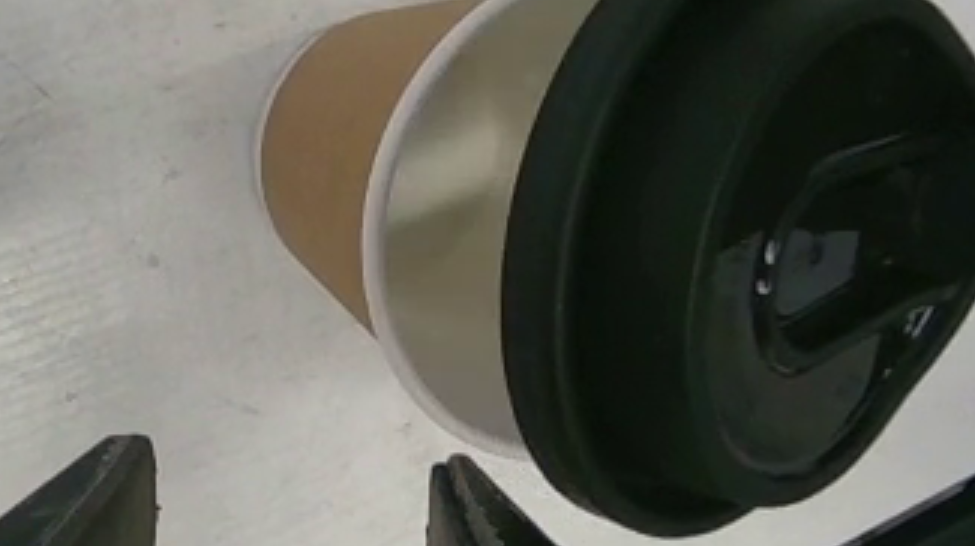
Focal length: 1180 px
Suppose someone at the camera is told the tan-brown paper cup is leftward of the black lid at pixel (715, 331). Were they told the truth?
yes
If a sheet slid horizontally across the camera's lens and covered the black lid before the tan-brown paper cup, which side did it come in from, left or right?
right
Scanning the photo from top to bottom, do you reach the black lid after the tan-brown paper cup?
yes
